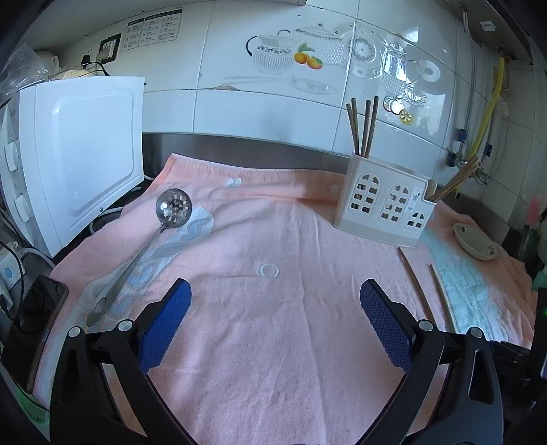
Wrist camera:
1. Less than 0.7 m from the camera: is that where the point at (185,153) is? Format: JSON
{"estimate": true}
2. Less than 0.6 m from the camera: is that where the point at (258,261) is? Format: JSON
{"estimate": true}
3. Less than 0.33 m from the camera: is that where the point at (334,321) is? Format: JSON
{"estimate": true}
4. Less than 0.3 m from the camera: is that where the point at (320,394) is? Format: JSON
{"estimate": true}
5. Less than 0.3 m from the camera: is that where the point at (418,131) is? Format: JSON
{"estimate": false}
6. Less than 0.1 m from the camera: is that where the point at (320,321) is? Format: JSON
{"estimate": false}
